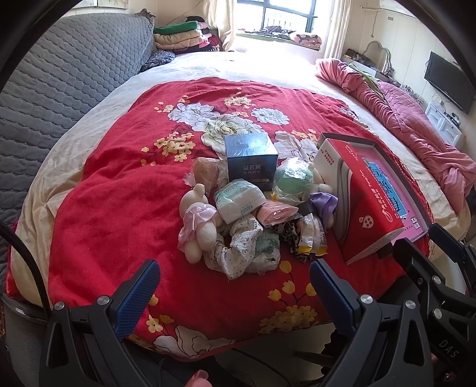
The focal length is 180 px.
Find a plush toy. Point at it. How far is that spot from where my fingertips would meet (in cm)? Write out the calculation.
Where the fingertips would meet: pixel (235, 255), depth ≈ 13.1 cm
Plush toy: pixel (197, 237), depth ≈ 18.8 cm
Forward = object depth - fingertip depth = 18.8 - 13.1 = 5.7 cm
Right of the fingertips ≈ -4.1 cm
Down from the fingertips ≈ -0.4 cm
Straight-line distance = sqrt(forward^2 + right^2 + down^2) = sqrt(5.7^2 + (-4.1)^2 + (-0.4)^2) = 7.0 cm
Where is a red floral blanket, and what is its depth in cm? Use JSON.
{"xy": [119, 219], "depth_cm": 23.3}
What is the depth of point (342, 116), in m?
0.527
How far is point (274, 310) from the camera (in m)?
0.197
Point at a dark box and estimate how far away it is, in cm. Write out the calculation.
Pixel: (252, 155)
Edge pixels: (227, 164), (277, 160)
Size in pixels = sqrt((277 - 227)^2 + (164 - 160)^2) = 50 px
Real size ≈ 7.2 cm
Depth = focal length * real size / size in pixels = 180 * 7.2 / 50 = 25.9 cm
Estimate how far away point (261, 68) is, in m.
0.867
